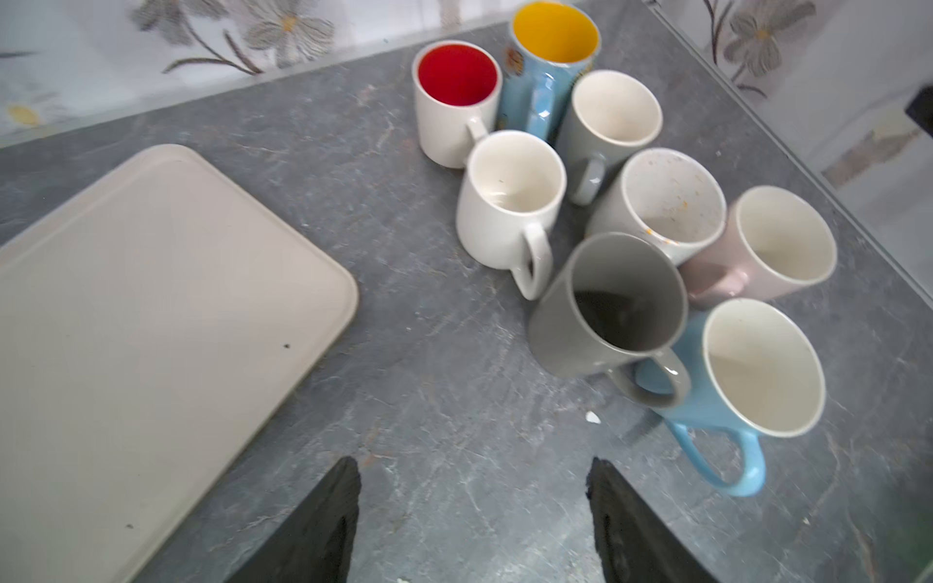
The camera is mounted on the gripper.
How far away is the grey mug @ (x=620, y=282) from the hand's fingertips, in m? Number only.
0.211

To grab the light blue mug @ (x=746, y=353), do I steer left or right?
right

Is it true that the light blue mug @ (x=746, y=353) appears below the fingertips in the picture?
No

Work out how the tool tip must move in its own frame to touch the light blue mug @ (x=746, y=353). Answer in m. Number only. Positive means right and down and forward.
[0.211, 0.068, 0.140]

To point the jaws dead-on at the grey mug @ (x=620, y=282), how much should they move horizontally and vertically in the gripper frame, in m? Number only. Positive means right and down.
[0.118, 0.026]

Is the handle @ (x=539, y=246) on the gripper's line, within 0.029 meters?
No

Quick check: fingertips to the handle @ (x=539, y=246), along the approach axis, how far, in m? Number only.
0.183

